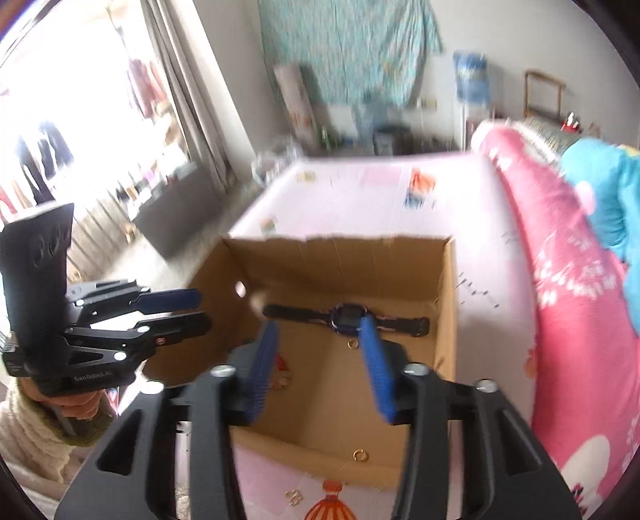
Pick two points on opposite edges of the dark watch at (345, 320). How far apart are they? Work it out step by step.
True span ≈ 4.3 cm
Edges: (344, 335), (347, 302)
Apparent span = √((347 − 344)² + (335 − 302)²) = 33 px
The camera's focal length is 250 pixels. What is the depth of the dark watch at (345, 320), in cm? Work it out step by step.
Depth = focal length × true span / apparent span = 250 × 4.3 / 33 = 32.6 cm
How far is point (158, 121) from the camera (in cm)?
149.2
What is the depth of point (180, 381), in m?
0.262
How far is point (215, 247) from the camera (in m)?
0.325
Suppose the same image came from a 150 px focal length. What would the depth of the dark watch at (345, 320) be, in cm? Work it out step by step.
Depth = focal length × true span / apparent span = 150 × 4.3 / 33 = 19.5 cm
